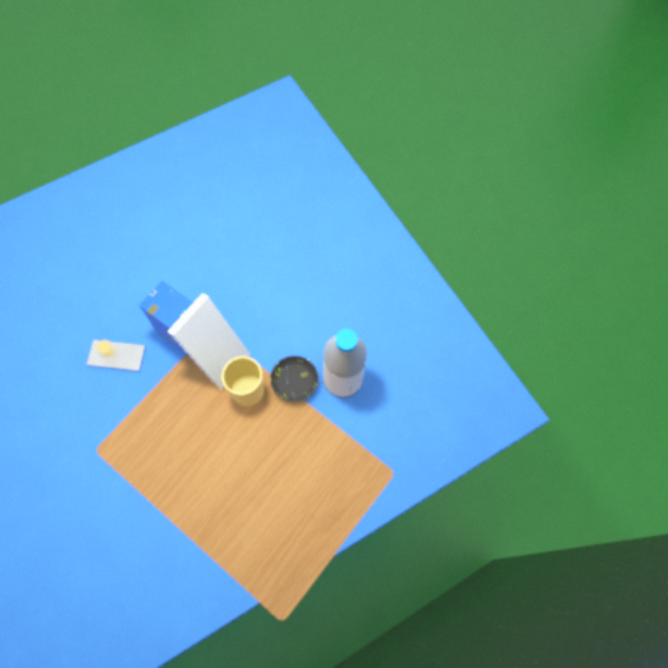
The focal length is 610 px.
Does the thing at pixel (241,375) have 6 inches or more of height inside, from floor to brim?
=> nope
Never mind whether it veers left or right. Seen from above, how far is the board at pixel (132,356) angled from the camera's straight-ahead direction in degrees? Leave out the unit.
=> 86
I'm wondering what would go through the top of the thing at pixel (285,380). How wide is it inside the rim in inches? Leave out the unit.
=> 3
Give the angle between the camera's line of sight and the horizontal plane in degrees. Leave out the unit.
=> 68
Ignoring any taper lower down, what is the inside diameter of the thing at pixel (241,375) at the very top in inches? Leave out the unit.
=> 2
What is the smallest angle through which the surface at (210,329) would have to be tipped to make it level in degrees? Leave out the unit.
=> 68
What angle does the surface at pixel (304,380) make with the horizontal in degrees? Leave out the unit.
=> 1
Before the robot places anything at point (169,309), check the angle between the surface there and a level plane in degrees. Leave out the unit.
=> 0
